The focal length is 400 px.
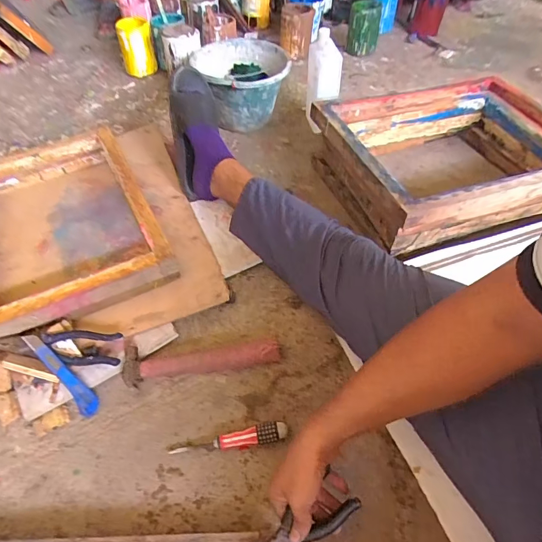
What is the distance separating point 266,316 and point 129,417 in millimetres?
290

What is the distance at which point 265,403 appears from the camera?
2.099ft

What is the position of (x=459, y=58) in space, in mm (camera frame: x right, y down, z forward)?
(562, -634, 1274)

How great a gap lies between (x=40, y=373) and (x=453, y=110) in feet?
3.31

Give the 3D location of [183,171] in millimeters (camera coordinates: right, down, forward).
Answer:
(-188, -211, 872)

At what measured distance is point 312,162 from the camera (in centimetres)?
97.8

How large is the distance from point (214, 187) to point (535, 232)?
62.9cm

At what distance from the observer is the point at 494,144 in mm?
947

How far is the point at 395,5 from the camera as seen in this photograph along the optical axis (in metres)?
1.27

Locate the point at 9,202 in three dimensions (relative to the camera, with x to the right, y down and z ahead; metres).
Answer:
(-0.570, -0.148, 0.868)

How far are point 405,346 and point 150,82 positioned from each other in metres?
1.11

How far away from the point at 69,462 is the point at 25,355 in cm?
18.4

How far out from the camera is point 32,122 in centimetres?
108.8

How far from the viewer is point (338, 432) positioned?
440 mm

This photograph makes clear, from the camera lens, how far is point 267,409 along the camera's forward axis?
63.4 centimetres

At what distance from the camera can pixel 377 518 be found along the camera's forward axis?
1.776ft

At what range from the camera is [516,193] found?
2.415 ft

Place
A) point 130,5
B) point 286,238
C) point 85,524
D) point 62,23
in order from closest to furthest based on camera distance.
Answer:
point 85,524
point 286,238
point 130,5
point 62,23

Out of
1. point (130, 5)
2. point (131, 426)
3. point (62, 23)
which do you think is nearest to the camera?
point (131, 426)

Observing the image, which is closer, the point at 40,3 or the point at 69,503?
the point at 69,503

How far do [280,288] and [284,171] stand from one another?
0.33m

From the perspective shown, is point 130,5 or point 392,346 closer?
point 392,346

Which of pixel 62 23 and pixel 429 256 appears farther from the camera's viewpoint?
pixel 62 23
